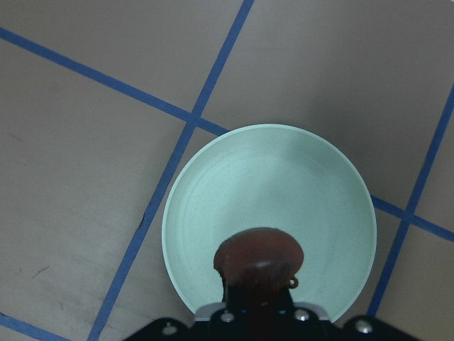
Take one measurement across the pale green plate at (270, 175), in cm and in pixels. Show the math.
Actual size ≈ 19.6 cm
Opposite edges: (164, 213), (375, 226)
Apparent size = √((375 - 164)² + (226 - 213)²) = 211 px
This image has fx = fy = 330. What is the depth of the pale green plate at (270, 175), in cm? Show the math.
Distance from the camera = focal length · actual size / apparent size = 330 · 19.6 / 211 = 30.7 cm
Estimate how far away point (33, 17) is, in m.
0.316
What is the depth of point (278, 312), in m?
0.123
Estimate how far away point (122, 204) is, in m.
0.313
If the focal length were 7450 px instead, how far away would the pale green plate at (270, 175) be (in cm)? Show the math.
Distance from the camera = focal length · actual size / apparent size = 7450 · 19.6 / 211 = 692.0 cm
